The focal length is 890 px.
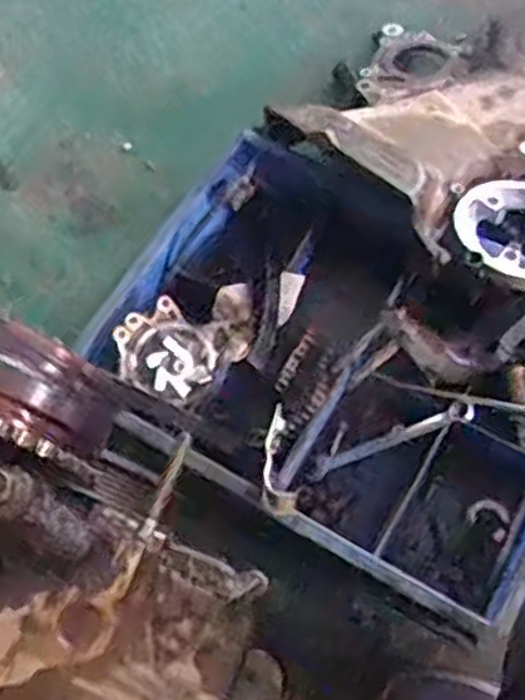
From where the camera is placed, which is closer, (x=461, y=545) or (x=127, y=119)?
(x=461, y=545)

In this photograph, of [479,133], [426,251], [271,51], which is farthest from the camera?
[271,51]

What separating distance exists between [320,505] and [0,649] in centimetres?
54.9

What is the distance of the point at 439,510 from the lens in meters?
0.797

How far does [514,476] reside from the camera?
0.776 m

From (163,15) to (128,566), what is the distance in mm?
911

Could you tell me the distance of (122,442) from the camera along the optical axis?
0.774 meters

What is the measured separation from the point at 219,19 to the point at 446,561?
67.8 cm

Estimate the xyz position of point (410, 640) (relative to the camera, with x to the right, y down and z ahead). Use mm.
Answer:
(126, 247, 761)

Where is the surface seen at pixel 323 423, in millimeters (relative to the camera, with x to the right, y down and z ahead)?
(55, 66, 792)

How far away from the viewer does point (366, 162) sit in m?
0.780

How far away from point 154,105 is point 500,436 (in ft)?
1.806

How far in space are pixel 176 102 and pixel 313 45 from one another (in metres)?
0.173

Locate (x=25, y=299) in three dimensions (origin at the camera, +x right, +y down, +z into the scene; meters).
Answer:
(-0.254, -0.054, 0.958)

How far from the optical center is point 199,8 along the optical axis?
3.488 ft

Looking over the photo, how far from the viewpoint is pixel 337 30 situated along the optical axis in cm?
101.3

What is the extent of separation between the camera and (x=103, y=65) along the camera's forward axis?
1042 millimetres

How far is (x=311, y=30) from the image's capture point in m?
1.014

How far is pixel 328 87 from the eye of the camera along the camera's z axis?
38.48 inches

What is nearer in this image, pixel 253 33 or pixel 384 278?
pixel 384 278

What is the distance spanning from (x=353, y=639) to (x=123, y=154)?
584 millimetres

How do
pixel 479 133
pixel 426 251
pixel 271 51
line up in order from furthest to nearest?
pixel 271 51 > pixel 479 133 > pixel 426 251

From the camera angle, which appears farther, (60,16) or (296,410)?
(60,16)
